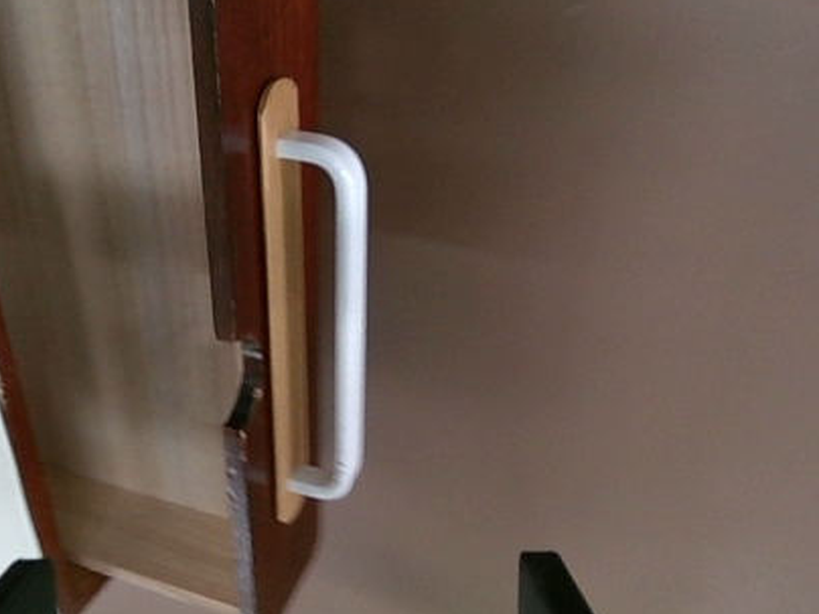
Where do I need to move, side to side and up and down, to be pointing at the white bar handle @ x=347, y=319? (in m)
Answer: right by 0.016, up by 0.013
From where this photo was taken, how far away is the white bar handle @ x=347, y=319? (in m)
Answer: 0.306
